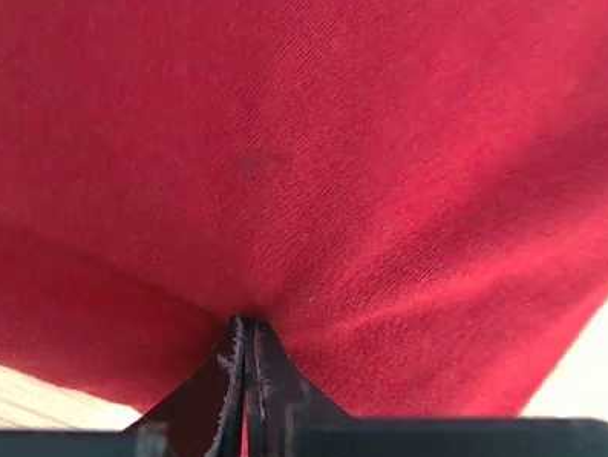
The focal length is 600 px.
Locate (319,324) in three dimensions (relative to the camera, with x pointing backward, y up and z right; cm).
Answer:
(-14.5, -2.3, 0.4)

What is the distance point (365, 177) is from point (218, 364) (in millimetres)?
55

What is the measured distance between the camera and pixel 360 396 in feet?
0.506

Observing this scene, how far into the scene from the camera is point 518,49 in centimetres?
13.8

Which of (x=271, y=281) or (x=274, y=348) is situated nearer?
(x=274, y=348)

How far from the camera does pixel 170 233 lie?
134 millimetres

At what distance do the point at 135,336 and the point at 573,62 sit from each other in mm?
118

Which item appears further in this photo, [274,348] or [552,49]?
[552,49]

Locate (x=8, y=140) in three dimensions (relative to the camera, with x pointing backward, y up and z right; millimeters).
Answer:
(-124, 19, -63)

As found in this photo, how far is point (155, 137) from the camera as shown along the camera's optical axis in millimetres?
128

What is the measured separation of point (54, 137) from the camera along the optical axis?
0.125 m

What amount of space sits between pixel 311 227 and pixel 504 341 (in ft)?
0.199

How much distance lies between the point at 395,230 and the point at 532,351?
53 millimetres

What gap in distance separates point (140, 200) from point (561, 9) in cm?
10.1

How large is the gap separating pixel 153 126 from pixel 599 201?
0.105 metres

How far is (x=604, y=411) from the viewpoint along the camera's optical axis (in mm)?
219

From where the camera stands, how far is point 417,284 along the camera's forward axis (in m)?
0.144

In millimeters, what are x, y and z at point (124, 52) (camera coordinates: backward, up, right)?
(-123, 36, -37)

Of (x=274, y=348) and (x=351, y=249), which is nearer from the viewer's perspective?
(x=274, y=348)

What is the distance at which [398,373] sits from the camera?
0.154 meters

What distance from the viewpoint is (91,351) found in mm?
137
